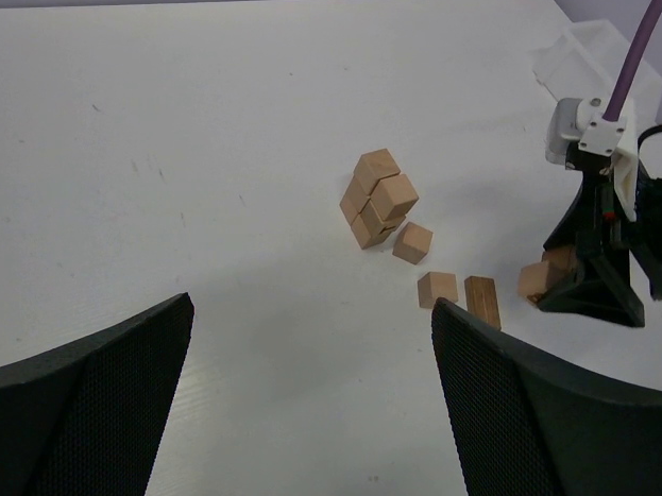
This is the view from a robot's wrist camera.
(1) what is distance of the spot at (422, 272) to the camera
Reply in plain English.
Solution: Approximately 46 centimetres.
(2) Who's farther from the camera here, the spot at (660, 365) or the spot at (523, 410)? Reply in plain English.
Solution: The spot at (660, 365).
(3) How far does the camera sit from the spot at (72, 212)? Reply in plain English.
Solution: 39 centimetres.
